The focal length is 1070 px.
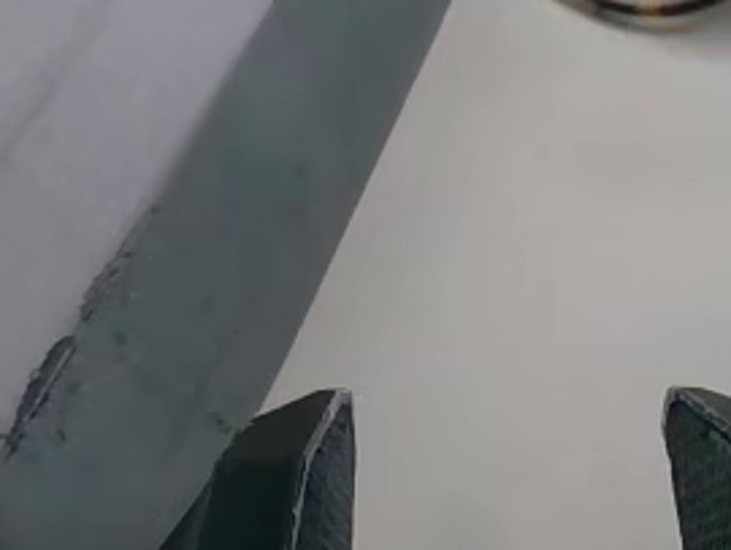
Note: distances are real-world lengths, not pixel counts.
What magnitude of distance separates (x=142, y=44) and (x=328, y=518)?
5.59 inches

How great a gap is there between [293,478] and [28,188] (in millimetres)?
121

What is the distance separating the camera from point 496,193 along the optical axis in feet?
0.571

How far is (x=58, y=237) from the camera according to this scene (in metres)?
0.175

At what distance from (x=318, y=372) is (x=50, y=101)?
79 mm

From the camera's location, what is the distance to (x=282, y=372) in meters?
0.155

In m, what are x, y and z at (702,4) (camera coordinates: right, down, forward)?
(0.062, -0.050, 0.197)

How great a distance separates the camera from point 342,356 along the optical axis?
15.6 cm

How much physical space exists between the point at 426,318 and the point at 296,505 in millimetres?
86

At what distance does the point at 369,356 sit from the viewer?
155mm

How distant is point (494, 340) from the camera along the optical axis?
0.510 feet

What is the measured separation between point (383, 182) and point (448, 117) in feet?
0.060

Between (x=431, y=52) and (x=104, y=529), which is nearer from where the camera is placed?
(x=104, y=529)

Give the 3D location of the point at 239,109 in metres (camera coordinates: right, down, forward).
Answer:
(-0.017, -0.022, 0.147)

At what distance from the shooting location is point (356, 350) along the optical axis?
0.156m

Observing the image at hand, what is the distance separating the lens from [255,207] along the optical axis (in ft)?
0.475

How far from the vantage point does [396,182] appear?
17.7 centimetres

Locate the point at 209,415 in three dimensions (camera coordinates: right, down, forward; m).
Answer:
(-0.019, 0.018, 0.134)

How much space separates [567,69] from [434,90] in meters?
0.024
